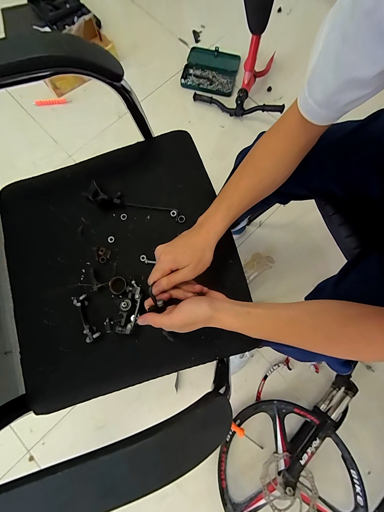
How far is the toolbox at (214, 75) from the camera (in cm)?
104.8
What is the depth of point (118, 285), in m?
0.418
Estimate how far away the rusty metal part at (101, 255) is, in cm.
43.6
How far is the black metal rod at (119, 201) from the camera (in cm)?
44.0
